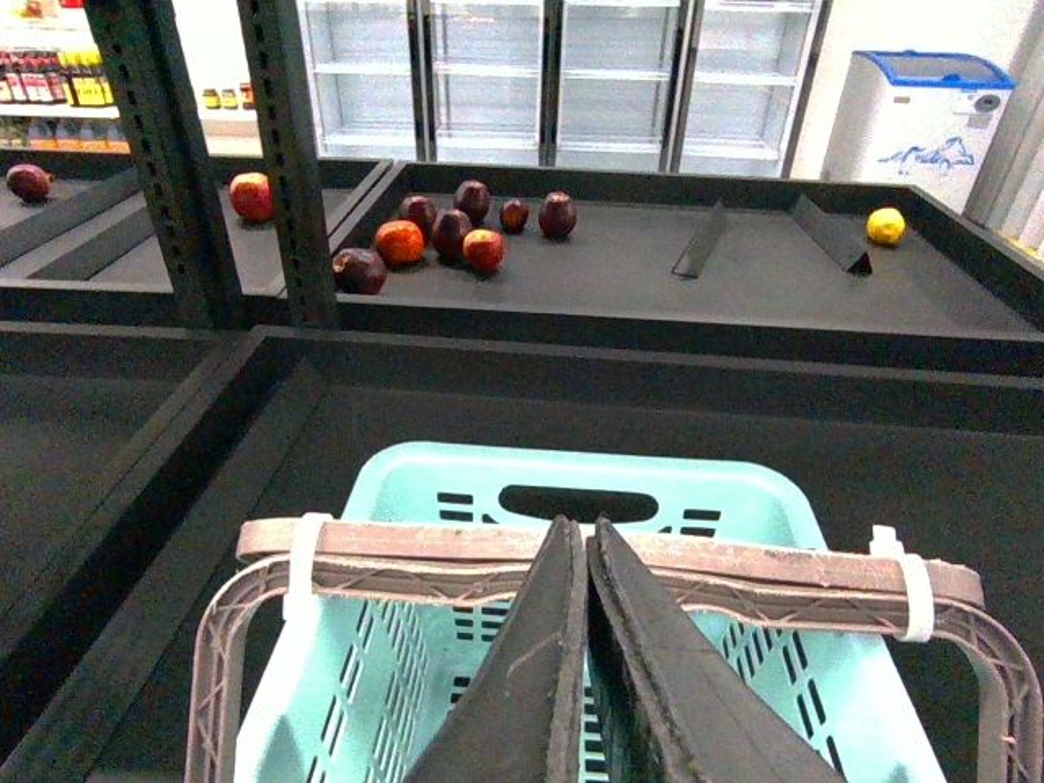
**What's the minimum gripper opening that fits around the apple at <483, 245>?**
7.1 centimeters.

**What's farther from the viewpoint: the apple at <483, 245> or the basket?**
The apple.

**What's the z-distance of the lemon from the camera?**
128.7 centimeters.

